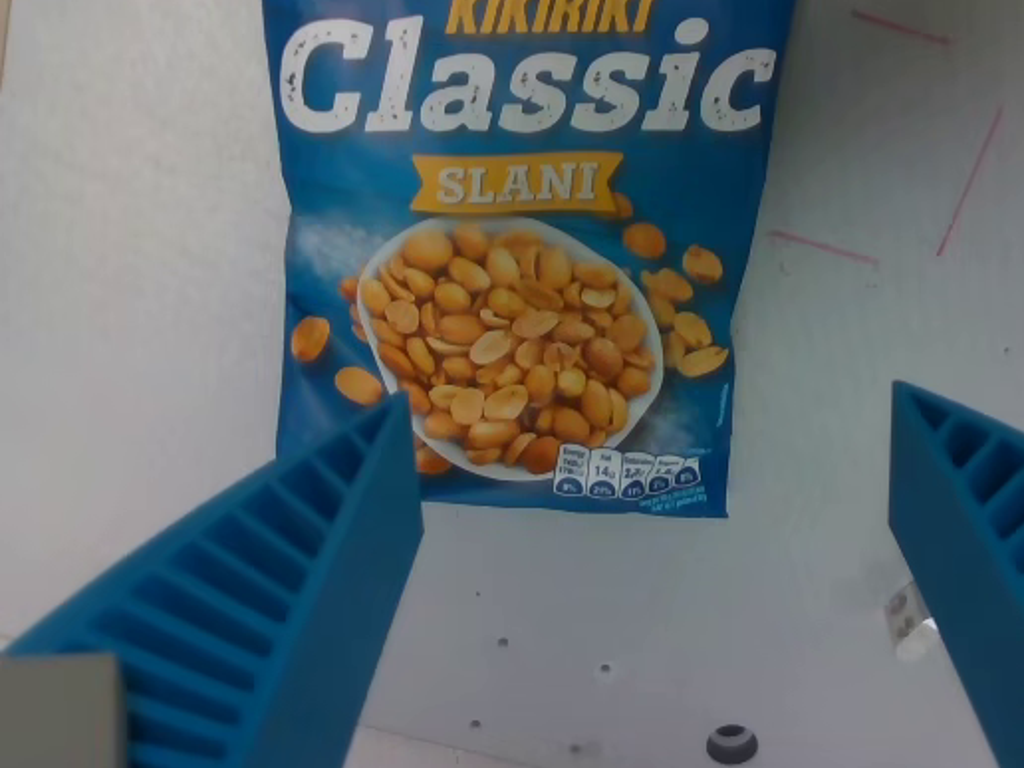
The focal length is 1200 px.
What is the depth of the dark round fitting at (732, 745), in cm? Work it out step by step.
True span ~ 1.9 cm
Edge pixels: (707, 745), (757, 745)
Span in the image = 757 - 707 = 50 px
Depth = focal length * true span / span in the image = 1200 * 1.9 / 50 = 45.6 cm
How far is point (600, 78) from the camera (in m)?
0.310
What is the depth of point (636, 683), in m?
0.445
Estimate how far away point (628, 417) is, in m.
0.372
